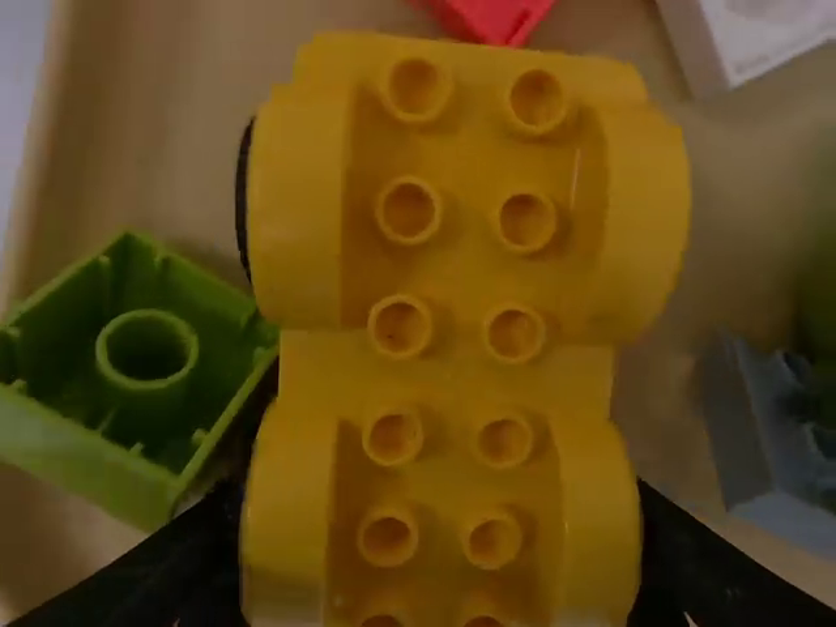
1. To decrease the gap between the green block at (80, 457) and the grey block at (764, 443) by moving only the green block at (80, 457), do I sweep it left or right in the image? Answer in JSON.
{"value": "right"}
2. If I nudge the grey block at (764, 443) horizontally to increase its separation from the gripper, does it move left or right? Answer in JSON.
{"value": "right"}
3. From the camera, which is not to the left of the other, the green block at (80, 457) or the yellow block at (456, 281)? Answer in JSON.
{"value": "the yellow block"}
